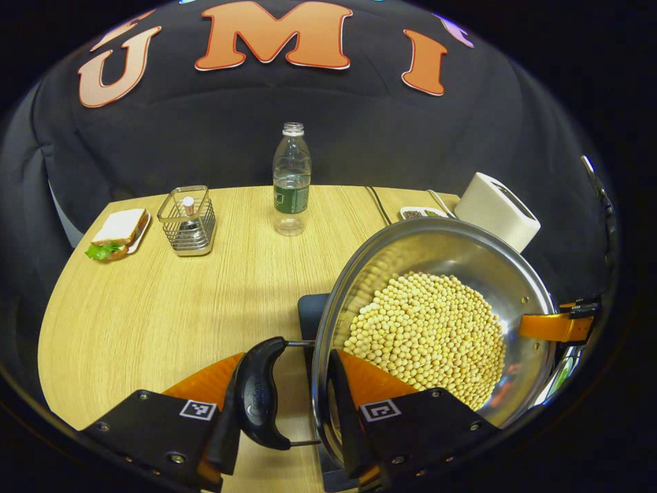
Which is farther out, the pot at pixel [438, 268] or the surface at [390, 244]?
pot at pixel [438, 268]

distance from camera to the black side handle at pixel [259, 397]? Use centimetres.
7.5

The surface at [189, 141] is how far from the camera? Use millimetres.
394

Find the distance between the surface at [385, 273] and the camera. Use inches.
7.6

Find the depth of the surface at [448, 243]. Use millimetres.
196

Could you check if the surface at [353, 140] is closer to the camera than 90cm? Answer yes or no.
yes

